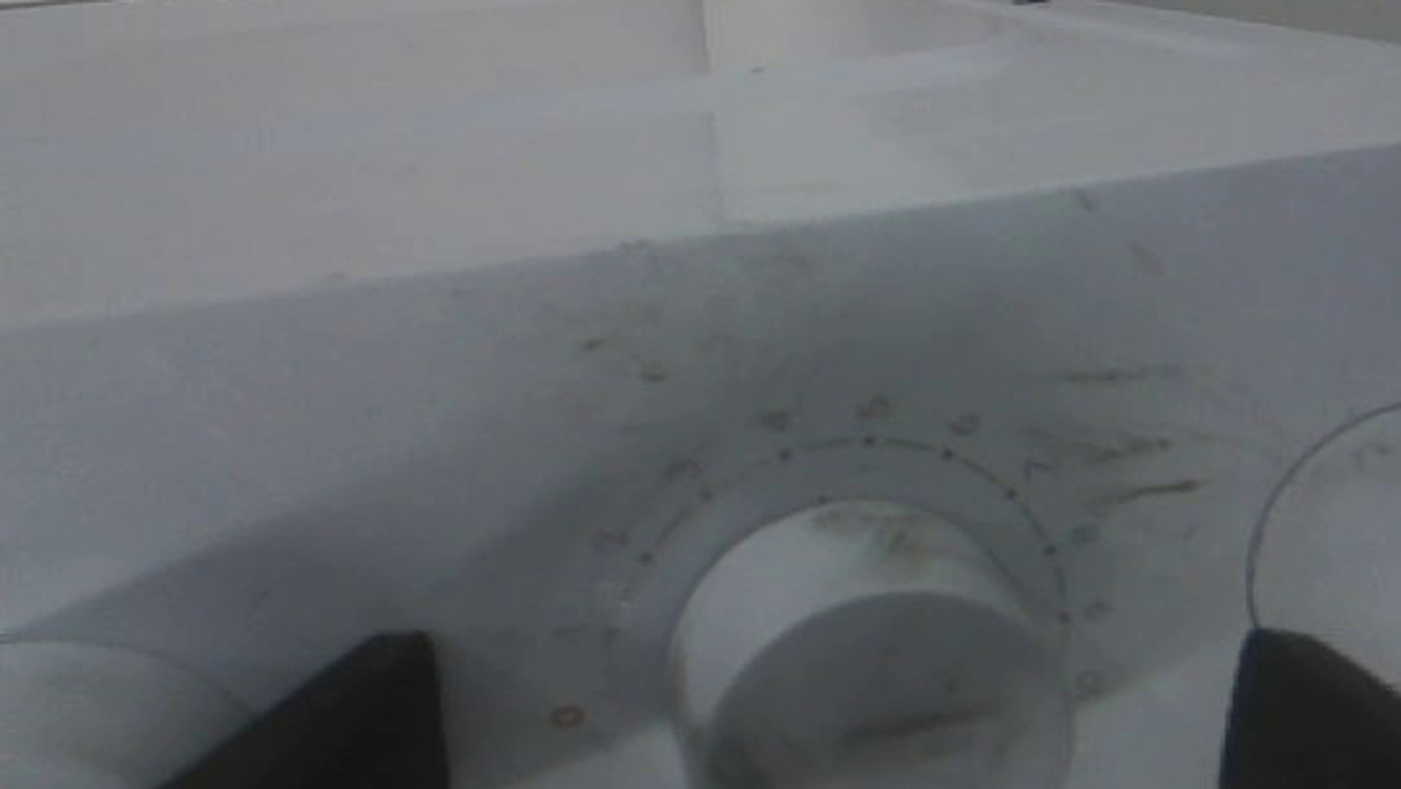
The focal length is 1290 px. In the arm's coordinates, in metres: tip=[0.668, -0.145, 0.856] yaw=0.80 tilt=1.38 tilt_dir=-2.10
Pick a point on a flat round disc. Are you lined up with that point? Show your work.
Flat round disc: pixel (1394, 536)
Where the gripper would land if it went straight down: (827, 727)
Gap right in the image ≈ -0.014 m (measured parallel to the ground, though from here the point appears right of the landing spot)
Gap up in the image ≈ 0.000 m
Image right, in the arm's axes = (cos(yaw), sin(yaw)) = (cos(0.80), sin(0.80)) = (0.697, 0.717)
Image up, in the arm's axes = (-sin(yaw), cos(yaw)) = (-0.717, 0.697)
Move = gap right × image right + gap up × image up = -0.014 × (0.697, 0.717) + 0.000 × (-0.717, 0.697) = (-0.010, -0.010) m
Target = tip + move = (0.668, -0.145) + (-0.010, -0.010) = (0.658, -0.155) m
Distance to move = √((-0.010)² + (-0.010)²) = 0.014 m
Lined up (within 0.02 m)? 0.014 < 0.02, so yes
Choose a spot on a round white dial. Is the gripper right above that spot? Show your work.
Round white dial: pixel (872, 689)
Where the gripper would land if it went straight down: (827, 727)
Gap right in the image ≈ 0.002 m
Gap up in the image ≈ 0.006 m
Image right, in the arm's axes = (cos(yaw), sin(yaw)) = (cos(0.80), sin(0.80)) = (0.697, 0.717)
Image up, in the arm's axes = (-sin(yaw), cos(yaw)) = (-0.717, 0.697)
Move = gap right × image right + gap up × image up = 0.002 × (0.697, 0.717) + 0.006 × (-0.717, 0.697) = (-0.003, 0.006) m
Target = tip + move = (0.668, -0.145) + (-0.003, 0.006) = (0.665, -0.139) m
Distance to move = √((-0.003)² + 0.006²) = 0.007 m
Lined up (within 0.02 m)? 0.007 < 0.02, so yes
